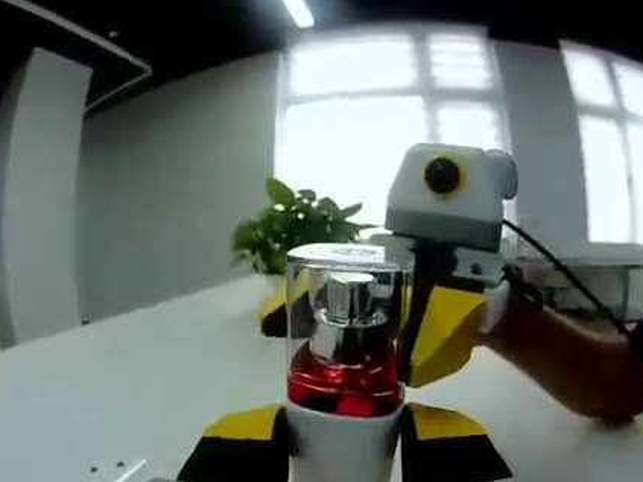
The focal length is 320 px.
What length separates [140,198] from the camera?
2700 mm

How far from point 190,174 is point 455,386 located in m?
2.647

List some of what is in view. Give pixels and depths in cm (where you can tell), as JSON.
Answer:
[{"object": "green plant", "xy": [286, 228], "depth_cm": 80.8}, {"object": "white table", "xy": [66, 423]}]

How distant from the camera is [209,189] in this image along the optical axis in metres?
2.523

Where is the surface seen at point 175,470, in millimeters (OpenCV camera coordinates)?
(-155, 231, 244)

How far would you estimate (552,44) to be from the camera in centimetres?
183.9

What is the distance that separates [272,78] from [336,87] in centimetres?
54.2

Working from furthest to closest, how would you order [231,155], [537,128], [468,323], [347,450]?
[231,155], [537,128], [468,323], [347,450]

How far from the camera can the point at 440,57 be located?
7.051 ft

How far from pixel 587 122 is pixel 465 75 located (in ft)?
3.611

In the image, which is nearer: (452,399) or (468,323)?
(468,323)

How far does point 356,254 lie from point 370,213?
7.294 feet

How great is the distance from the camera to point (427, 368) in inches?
3.87

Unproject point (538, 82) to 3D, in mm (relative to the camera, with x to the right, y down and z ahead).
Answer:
(1701, -1300, 1912)

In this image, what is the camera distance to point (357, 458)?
81 millimetres

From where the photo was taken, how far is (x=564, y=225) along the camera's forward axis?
6.195 feet

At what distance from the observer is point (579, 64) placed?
5.845 feet

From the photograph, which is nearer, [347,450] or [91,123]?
[347,450]
